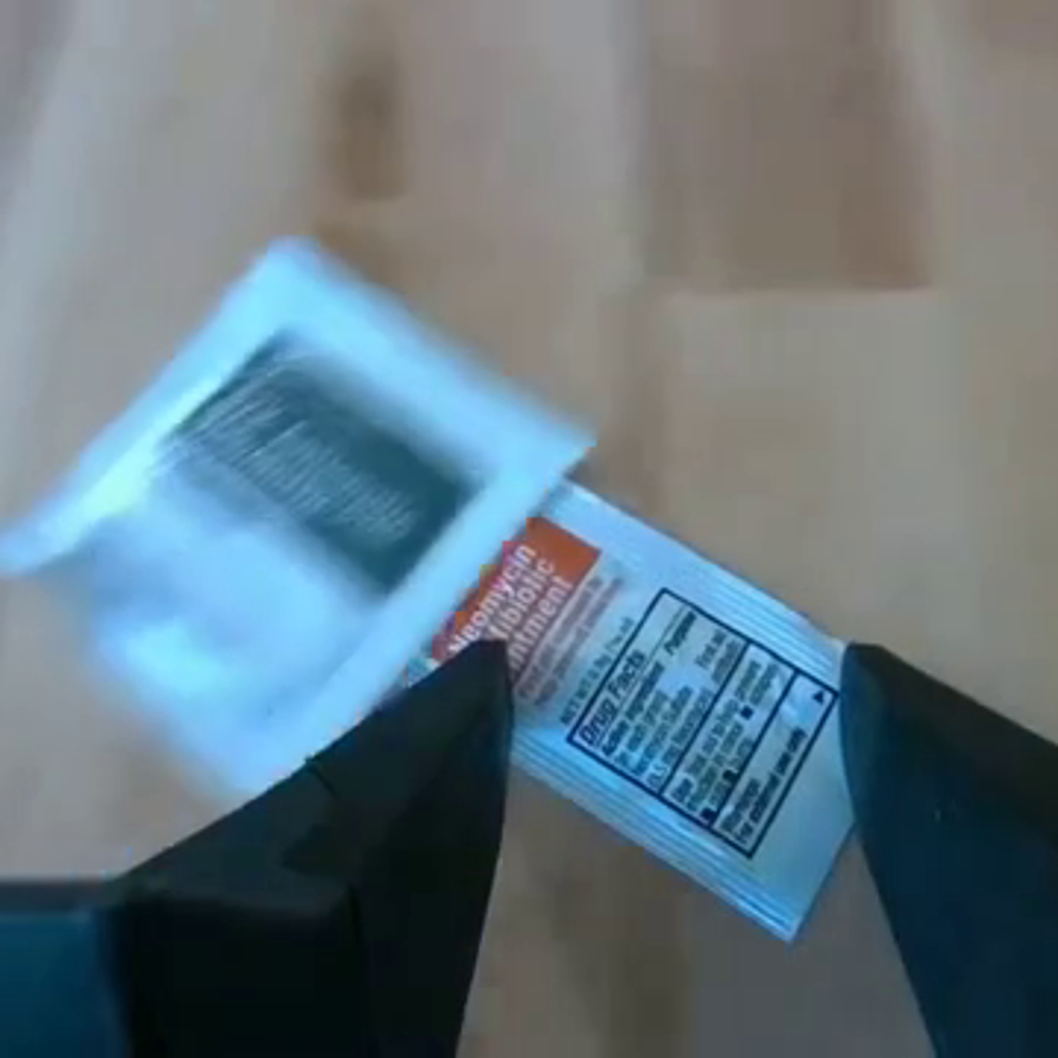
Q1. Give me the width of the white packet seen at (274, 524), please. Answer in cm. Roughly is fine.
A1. 6

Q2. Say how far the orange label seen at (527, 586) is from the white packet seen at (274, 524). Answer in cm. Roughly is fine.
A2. 3

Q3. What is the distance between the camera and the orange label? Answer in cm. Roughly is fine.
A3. 11

